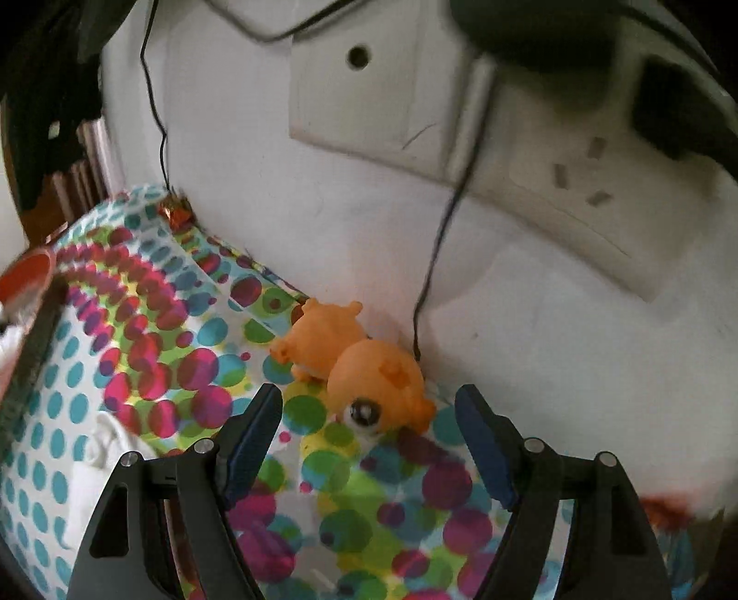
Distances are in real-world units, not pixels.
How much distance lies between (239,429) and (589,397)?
0.15m

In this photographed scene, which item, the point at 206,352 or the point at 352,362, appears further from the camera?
the point at 206,352

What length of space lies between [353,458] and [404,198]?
12.7 centimetres

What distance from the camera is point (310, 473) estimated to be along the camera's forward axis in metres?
0.13

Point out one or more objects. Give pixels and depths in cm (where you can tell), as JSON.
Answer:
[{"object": "orange plush toy", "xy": [355, 360], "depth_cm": 11.9}, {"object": "black cable", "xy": [438, 240]}]

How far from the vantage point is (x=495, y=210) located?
0.09 m

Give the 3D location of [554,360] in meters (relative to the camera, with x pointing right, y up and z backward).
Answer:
(0.082, -0.021, -0.106)

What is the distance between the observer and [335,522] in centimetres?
11.0

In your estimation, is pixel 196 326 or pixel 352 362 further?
pixel 196 326

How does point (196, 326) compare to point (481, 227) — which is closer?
point (481, 227)

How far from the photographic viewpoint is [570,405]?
0.11m

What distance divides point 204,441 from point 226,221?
0.698ft

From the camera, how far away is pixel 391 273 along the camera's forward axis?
14.0 cm

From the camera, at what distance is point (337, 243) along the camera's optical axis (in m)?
0.15

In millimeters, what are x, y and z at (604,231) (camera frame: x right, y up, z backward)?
(74, 26, -63)

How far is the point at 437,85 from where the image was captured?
0.07 m

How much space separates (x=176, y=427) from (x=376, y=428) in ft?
0.39

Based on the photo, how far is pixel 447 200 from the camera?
0.10 meters
